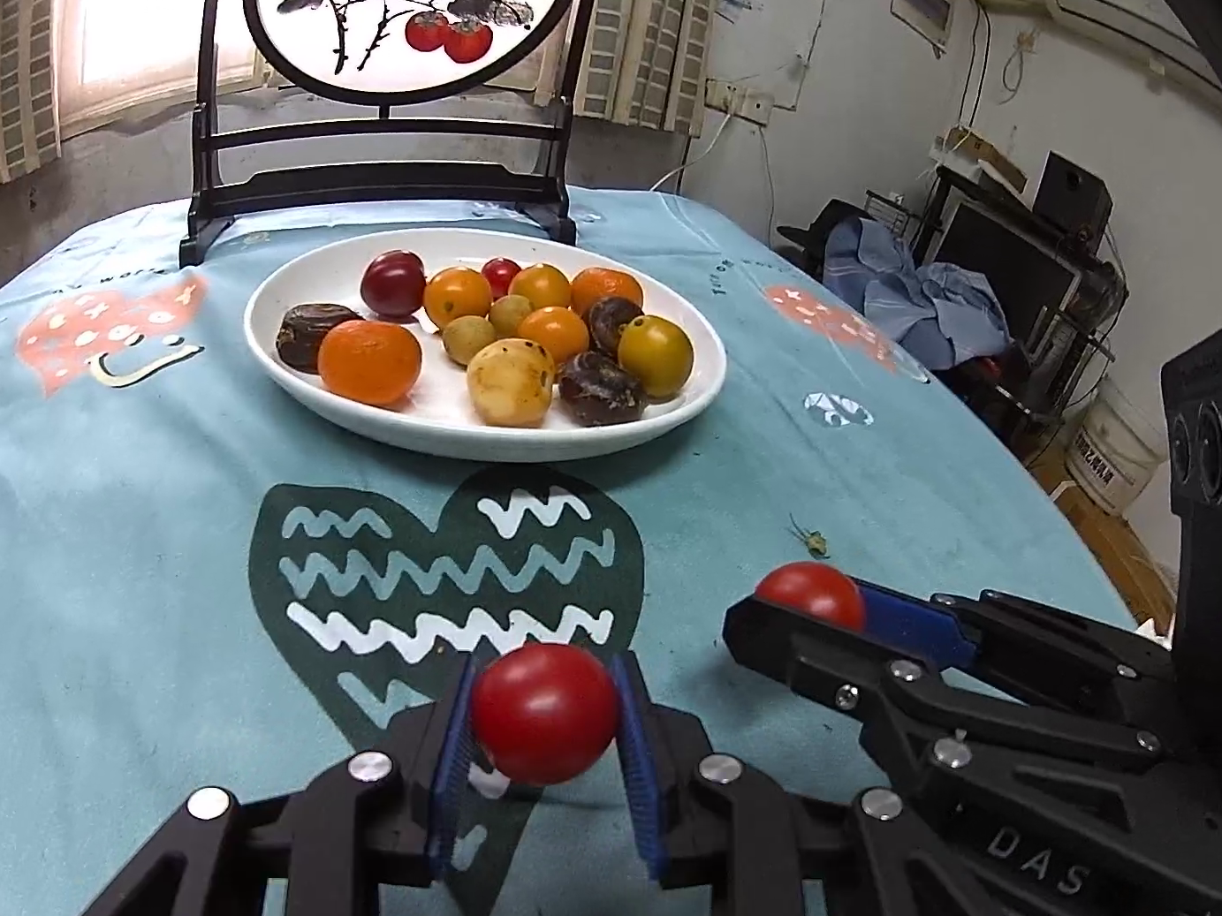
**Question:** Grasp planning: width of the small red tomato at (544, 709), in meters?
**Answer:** 0.029 meters

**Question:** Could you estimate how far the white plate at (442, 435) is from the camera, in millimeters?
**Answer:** 182 millimeters

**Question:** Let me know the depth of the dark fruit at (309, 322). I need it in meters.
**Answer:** 0.224 meters

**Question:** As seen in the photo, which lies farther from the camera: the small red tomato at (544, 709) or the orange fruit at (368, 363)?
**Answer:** the orange fruit

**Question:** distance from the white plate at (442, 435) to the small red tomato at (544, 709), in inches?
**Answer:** 4.4 inches

